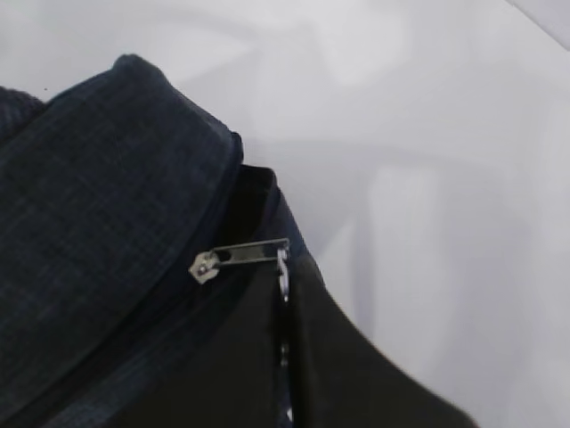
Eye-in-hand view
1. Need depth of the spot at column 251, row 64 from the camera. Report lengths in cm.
I'd say 30.7 centimetres.
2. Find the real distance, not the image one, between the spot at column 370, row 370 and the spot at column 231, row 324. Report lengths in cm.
Just about 2.8 centimetres.
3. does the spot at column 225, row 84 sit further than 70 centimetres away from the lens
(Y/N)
N
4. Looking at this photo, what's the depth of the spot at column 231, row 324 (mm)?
Approximately 84 millimetres.
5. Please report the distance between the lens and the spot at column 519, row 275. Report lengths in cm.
Roughly 29.2 centimetres.
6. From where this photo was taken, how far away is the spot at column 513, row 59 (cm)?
It's 33.3 centimetres away.
